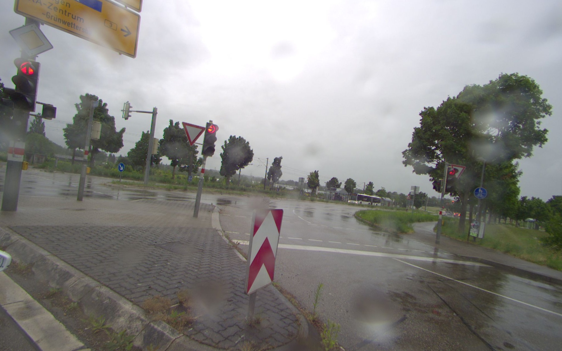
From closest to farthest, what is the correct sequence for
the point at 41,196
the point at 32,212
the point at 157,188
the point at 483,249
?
the point at 32,212, the point at 41,196, the point at 483,249, the point at 157,188

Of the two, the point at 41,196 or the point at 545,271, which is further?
the point at 41,196

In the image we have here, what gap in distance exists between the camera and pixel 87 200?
34.5 feet

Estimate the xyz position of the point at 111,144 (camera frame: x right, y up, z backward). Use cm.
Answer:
(-2230, 493, -3759)

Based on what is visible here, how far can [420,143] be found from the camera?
61.8 ft

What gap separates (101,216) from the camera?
7845 millimetres

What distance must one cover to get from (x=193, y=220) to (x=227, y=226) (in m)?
1.17

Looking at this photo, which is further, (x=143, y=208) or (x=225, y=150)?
(x=225, y=150)

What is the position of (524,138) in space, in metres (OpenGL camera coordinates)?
(13.97, 2.49, -16.62)

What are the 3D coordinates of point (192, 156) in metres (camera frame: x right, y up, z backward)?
(-16.06, 4.55, -51.49)

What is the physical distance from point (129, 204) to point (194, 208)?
98.2 inches

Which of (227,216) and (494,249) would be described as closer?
(227,216)

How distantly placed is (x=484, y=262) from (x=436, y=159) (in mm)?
10728

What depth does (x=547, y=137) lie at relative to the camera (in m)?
17.1

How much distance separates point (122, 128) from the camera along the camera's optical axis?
126ft

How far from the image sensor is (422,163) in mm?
20773

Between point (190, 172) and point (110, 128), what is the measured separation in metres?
16.6

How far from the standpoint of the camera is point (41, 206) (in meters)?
8.08

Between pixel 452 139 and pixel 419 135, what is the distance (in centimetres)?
248

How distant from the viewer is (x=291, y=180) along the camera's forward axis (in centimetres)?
285

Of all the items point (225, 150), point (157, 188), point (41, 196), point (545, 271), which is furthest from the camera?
point (225, 150)

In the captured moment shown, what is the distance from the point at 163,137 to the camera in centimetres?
4385

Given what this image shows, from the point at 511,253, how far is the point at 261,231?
11.5 metres
